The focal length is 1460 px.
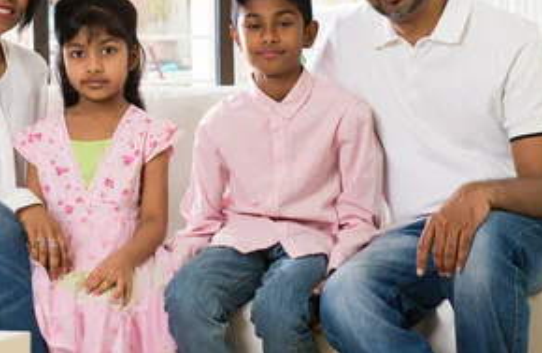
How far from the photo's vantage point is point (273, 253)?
8.20 feet

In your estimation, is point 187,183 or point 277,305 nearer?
point 277,305

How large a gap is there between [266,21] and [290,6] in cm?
5

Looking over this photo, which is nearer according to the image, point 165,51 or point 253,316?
point 253,316

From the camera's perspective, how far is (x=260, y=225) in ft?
8.19

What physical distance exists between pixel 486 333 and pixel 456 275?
0.11 metres

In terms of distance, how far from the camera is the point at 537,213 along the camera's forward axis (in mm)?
2384

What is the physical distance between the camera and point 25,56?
269 cm

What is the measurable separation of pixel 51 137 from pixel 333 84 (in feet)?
1.65

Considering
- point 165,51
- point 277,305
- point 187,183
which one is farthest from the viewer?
point 165,51

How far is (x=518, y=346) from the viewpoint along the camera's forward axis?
2.28 m

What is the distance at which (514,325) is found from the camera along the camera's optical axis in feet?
7.44

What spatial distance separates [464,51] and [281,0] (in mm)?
325

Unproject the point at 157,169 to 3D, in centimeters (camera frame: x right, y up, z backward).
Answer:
(-20, 1, -252)

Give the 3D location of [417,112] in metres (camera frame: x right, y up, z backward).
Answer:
(0.25, 0.11, -2.51)

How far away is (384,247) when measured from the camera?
2.39 m

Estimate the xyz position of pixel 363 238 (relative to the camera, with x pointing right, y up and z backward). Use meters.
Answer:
(0.16, -0.10, -2.47)

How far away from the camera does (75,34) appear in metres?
2.53

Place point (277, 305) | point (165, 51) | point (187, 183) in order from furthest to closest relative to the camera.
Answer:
point (165, 51) > point (187, 183) > point (277, 305)

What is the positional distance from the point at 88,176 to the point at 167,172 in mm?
136

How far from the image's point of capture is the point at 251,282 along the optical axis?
2407 mm

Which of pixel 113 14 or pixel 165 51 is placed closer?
pixel 113 14

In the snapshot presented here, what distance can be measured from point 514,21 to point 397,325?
23.2 inches
